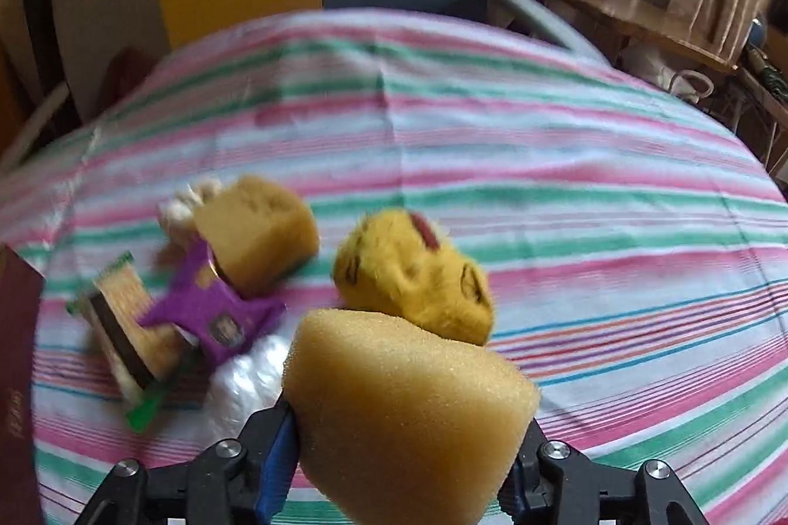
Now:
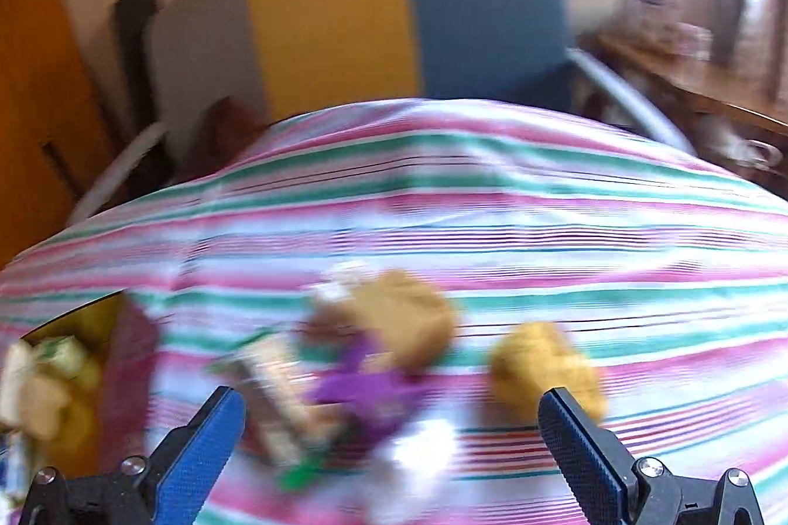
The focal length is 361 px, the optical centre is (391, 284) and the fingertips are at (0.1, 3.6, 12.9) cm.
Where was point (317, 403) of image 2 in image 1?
[151, 331]
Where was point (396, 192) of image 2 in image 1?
[267, 105]
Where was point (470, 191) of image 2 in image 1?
[345, 97]
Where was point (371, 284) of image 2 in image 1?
[223, 194]
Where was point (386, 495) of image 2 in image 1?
[223, 427]
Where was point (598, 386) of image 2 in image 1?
[487, 292]
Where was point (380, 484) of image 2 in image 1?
[218, 416]
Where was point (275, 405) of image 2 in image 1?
[115, 339]
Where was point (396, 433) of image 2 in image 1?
[241, 356]
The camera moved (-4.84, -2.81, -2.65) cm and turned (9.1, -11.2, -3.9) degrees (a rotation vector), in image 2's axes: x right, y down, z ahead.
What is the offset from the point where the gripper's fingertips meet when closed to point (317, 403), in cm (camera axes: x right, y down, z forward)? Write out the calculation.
Same point in image 1: (151, 331)
Lens distortion: too large to triangulate
Estimated depth ≈ 20.5 cm
Right of the camera ≈ -4.4 cm
Down from the camera ≈ 7.1 cm
From the fingertips = (right, down, depth) − fingertips = (-4.4, 7.1, 20.5) − (0.1, 3.6, 12.9) = (-4.5, 3.5, 7.6) cm
Between the fingers? no
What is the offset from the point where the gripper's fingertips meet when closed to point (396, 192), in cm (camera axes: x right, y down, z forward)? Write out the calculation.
Same point in image 1: (267, 105)
Lens distortion: too large to triangulate
Estimated depth ≈ 34.6 cm
Right of the camera ≈ 0.5 cm
Down from the camera ≈ -9.0 cm
From the fingertips = (right, down, depth) − fingertips = (0.5, -9.0, 34.6) − (0.1, 3.6, 12.9) = (0.4, -12.6, 21.7) cm
Between the fingers? no
